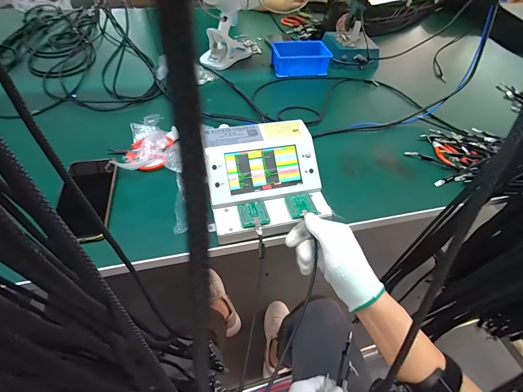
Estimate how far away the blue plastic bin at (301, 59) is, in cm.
73.4
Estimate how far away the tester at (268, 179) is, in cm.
42.5
